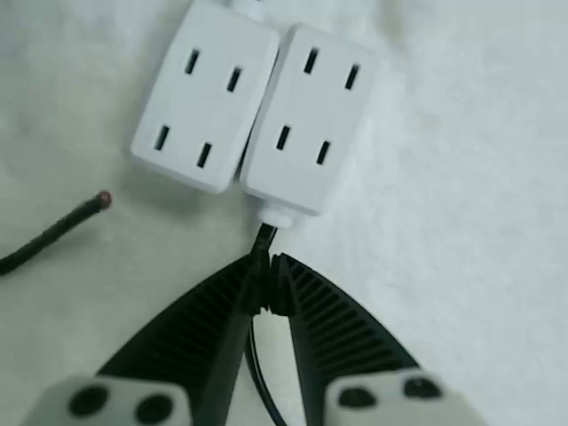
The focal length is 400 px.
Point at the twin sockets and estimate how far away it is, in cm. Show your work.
Pixel: (306, 115)
Edges: (280, 202), (338, 39)
Span in pixels = √((338 − 280)² + (202 − 39)²) = 173 px
Physical span ≈ 4.7 cm
Depth = focal length × physical span ÷ span in pixels = 400 × 4.7 ÷ 173 = 10.9 cm
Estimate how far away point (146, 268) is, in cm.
13.6
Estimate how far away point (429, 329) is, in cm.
14.4
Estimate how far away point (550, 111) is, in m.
0.134
